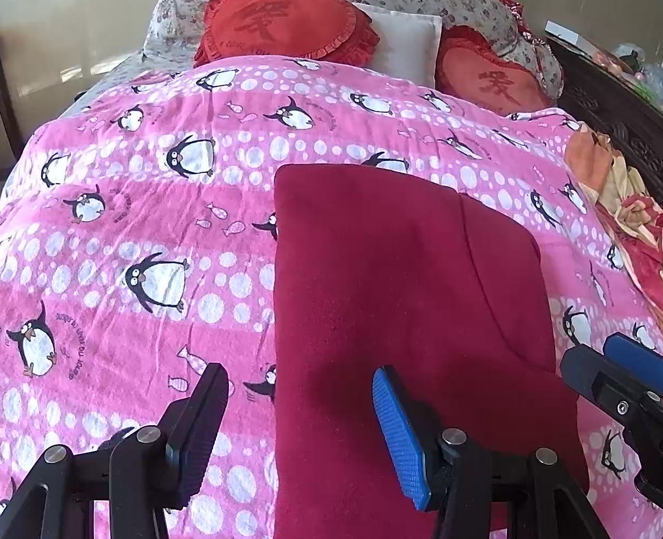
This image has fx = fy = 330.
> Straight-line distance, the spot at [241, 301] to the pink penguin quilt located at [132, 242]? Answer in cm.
10.8 cm
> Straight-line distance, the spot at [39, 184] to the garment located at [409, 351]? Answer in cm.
43.4 cm
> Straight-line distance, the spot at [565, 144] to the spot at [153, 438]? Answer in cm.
70.7 cm
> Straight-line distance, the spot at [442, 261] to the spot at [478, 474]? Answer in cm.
14.9 cm
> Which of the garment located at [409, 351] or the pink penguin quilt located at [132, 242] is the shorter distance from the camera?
The garment
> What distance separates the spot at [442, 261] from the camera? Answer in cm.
19.6 cm
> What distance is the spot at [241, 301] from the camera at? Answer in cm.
22.9 cm
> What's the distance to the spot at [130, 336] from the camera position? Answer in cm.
19.4 cm
